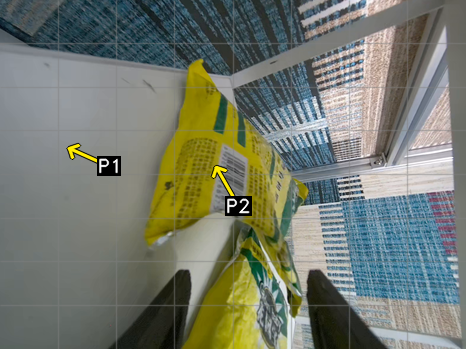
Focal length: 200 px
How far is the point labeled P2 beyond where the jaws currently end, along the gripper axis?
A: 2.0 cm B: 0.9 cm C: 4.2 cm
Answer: A
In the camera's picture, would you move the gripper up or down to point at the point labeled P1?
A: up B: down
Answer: A
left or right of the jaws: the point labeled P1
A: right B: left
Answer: B
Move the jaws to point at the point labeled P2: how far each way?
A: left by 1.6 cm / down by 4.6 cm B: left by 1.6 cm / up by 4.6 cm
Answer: B
